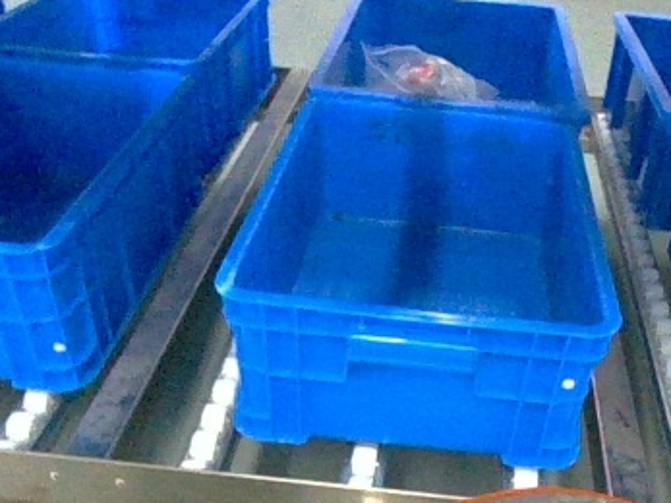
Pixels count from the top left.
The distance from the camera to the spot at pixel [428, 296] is 35.4 in.
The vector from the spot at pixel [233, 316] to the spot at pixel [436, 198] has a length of 17.6 in.
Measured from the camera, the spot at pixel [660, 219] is 39.9 in away.
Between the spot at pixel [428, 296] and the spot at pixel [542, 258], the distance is 6.7 in.
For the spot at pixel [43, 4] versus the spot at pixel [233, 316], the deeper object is the spot at pixel [43, 4].
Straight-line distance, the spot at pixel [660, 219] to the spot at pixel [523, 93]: 16.7 in.
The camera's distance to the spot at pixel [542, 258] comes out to 37.8 in.
